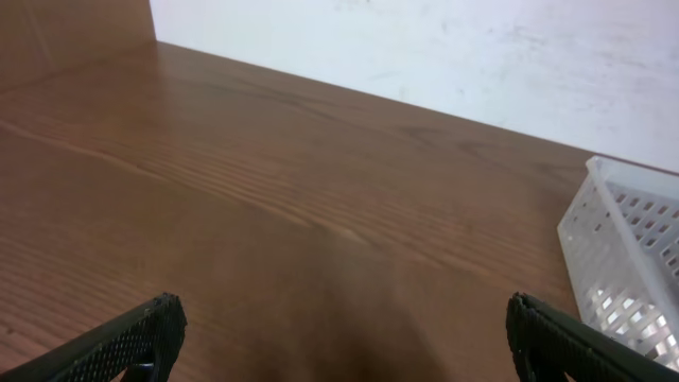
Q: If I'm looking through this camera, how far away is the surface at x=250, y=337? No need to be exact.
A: 24 cm.
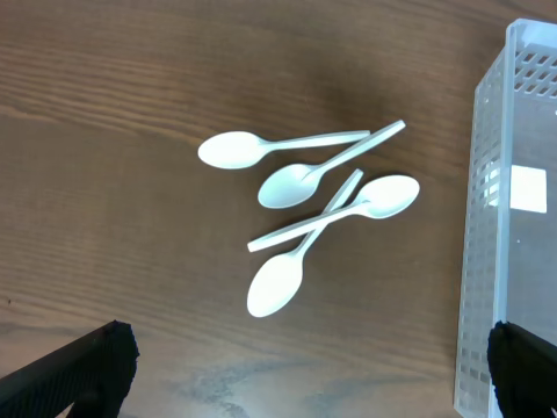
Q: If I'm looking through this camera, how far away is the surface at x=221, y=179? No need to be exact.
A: 37 cm.
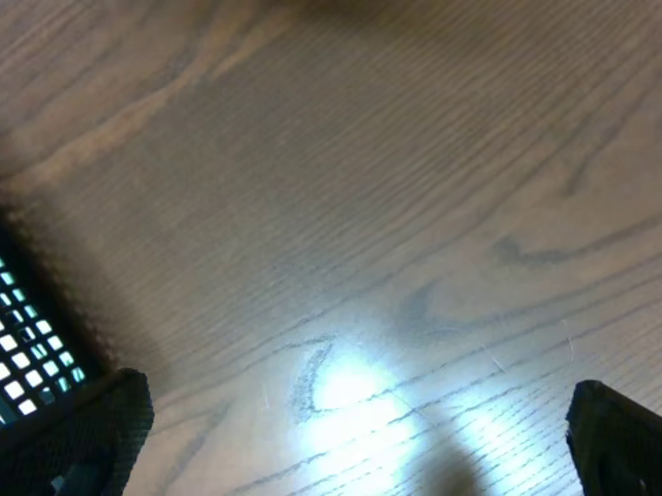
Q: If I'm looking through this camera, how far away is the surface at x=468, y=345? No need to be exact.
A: 29 cm.
